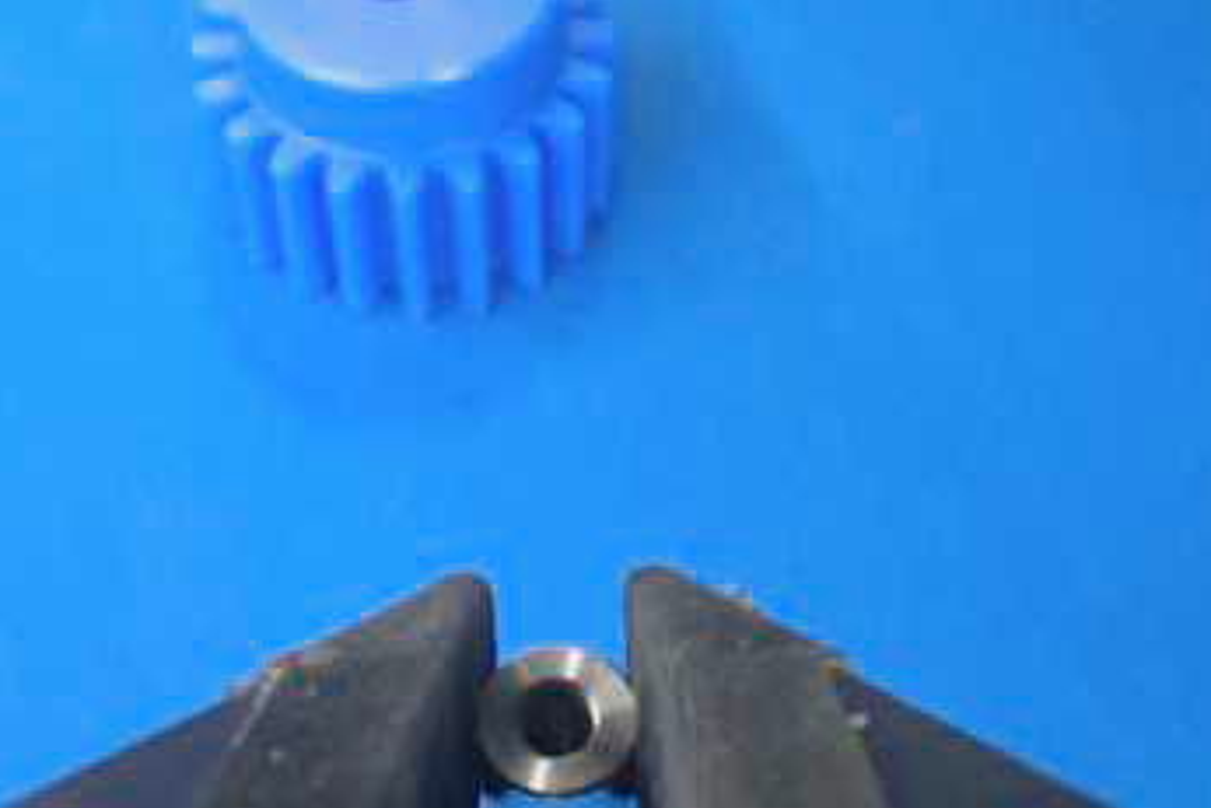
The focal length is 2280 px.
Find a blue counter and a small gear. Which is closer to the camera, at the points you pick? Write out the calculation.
Blue counter: at (1146, 215), depth ≈ 35.8 cm
Small gear: at (393, 82), depth ≈ 31.2 cm
Comparison: 31.2 < 35.8
Closer to the camera: small gear
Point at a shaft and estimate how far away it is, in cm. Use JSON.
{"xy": [554, 725], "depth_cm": 15.5}
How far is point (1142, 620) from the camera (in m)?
0.318
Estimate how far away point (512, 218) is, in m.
0.340
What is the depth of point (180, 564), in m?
0.328
